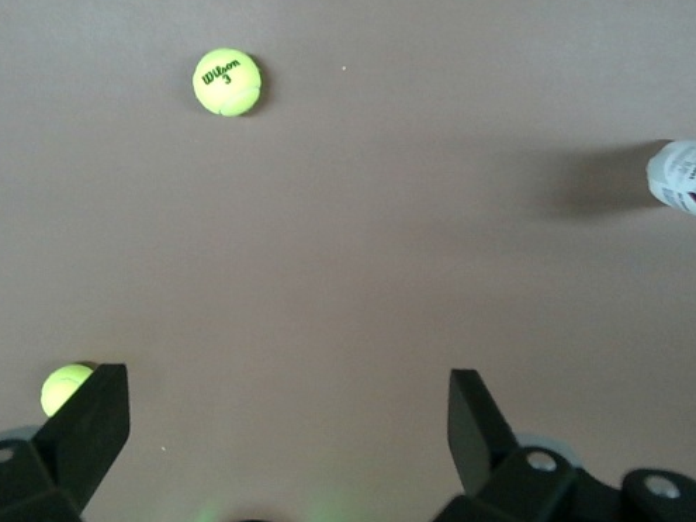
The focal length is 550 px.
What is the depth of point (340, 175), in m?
0.620
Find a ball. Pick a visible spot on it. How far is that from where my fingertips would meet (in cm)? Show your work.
Where the fingertips would meet: at (289, 399), depth ≈ 16.4 cm
Ball: at (227, 80), depth ≈ 54.1 cm
Ahead = object depth - fingertip depth = 54.1 - 16.4 = 37.7 cm
Right of the fingertips ≈ -8.6 cm
Down from the fingertips ≈ -17.4 cm
Distance = √(ahead² + right² + down²) = √(37.7² + (-8.6)² + (-17.4)²) = 42.4 cm
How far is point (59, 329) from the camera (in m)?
0.672
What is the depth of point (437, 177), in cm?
61.7
